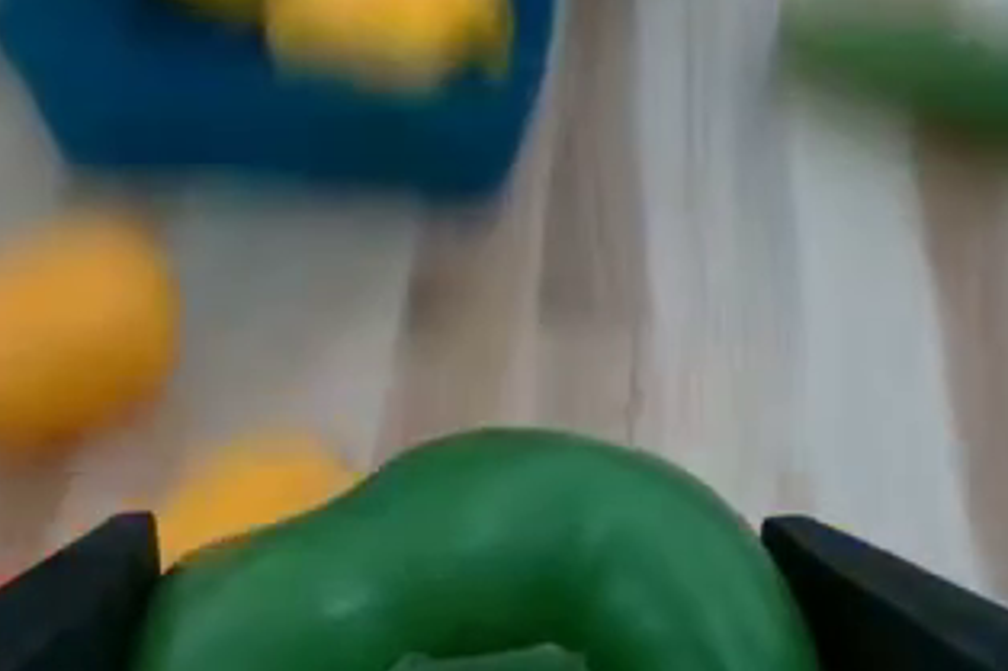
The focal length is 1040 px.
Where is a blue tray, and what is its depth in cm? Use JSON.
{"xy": [165, 94], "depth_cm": 34.1}
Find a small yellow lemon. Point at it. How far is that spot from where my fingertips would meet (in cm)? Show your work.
Where the fingertips would meet: at (468, 566), depth ≈ 10.9 cm
Small yellow lemon: at (49, 345), depth ≈ 28.7 cm
Forward = object depth - fingertip depth = 28.7 - 10.9 = 17.8 cm
Right of the fingertips ≈ -9.8 cm
Down from the fingertips ≈ -3.1 cm
Straight-line distance = √(forward² + right² + down²) = √(17.8² + (-9.8)² + (-3.1)²) = 20.6 cm
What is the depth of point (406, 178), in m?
0.36
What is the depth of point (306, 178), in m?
0.37
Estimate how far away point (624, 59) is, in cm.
43.0
